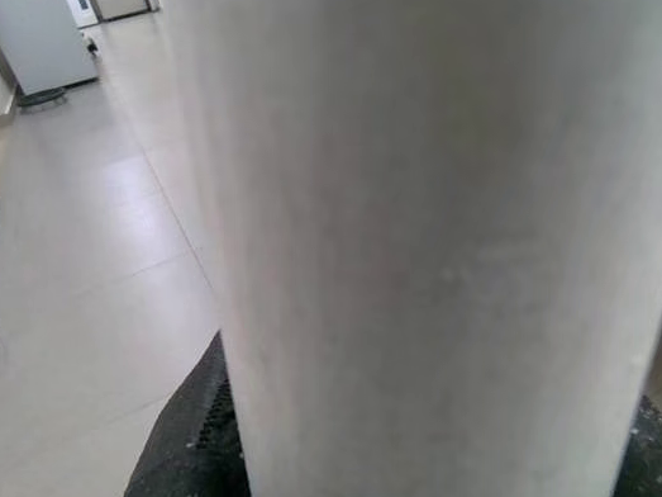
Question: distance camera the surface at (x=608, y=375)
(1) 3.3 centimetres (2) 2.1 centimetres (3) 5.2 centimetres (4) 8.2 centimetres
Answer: (3) 5.2 centimetres

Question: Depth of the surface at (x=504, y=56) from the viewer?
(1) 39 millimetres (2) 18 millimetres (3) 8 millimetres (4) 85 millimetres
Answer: (1) 39 millimetres

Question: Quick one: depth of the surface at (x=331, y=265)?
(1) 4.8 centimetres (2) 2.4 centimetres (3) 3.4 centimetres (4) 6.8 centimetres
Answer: (1) 4.8 centimetres

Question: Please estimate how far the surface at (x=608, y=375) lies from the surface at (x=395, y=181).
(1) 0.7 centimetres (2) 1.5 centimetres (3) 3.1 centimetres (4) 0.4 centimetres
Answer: (3) 3.1 centimetres

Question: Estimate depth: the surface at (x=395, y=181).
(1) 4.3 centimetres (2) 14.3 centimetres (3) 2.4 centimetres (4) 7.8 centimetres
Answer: (1) 4.3 centimetres

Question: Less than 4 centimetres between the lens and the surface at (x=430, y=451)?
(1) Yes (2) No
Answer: (2) No

